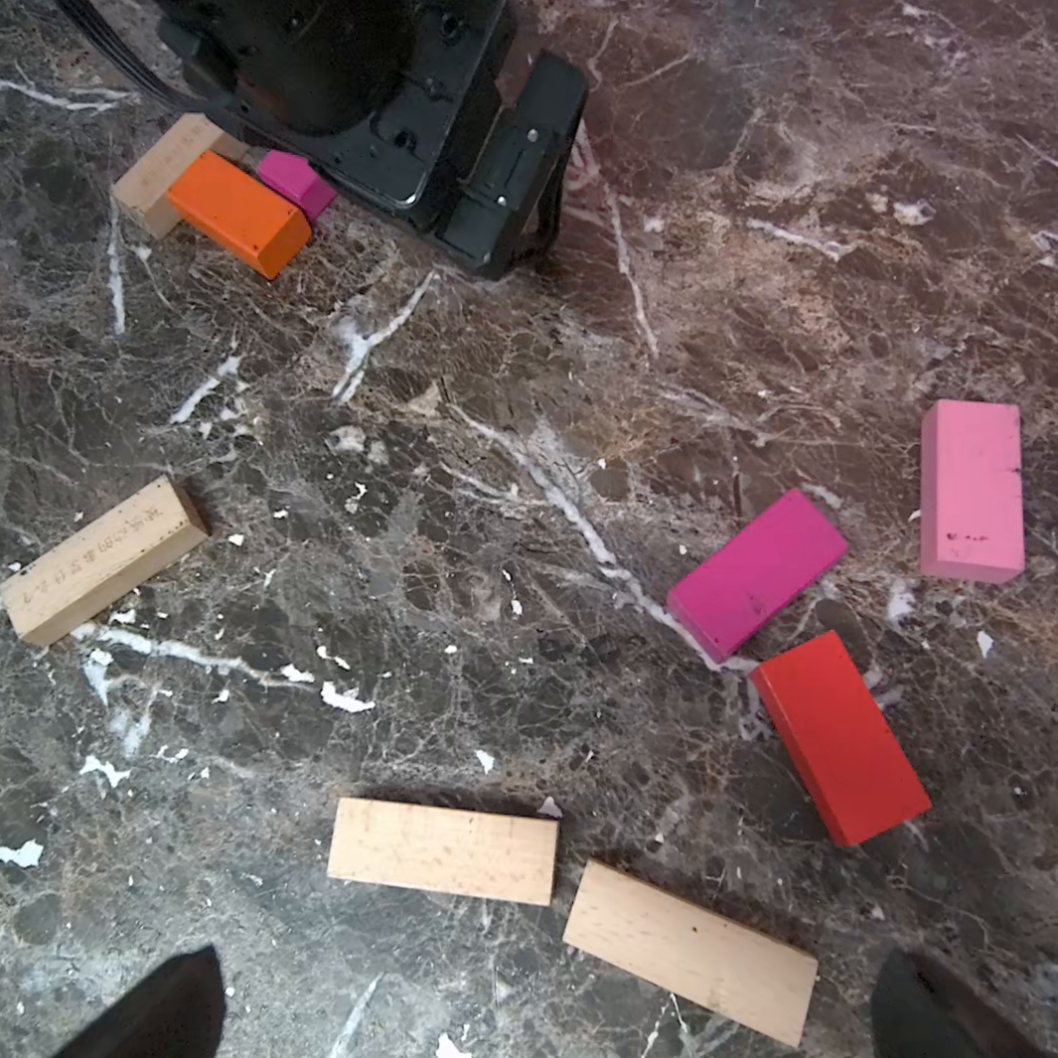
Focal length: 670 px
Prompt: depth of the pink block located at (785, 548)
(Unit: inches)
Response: approx. 9.4 in

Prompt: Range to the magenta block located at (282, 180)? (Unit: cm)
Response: approx. 30.1 cm

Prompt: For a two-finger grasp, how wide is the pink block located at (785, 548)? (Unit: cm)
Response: approx. 2.8 cm

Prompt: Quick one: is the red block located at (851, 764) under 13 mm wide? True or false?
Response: false

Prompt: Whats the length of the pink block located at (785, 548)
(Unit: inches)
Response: approx. 2.5 in

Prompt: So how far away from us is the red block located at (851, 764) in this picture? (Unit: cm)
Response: approx. 21.8 cm

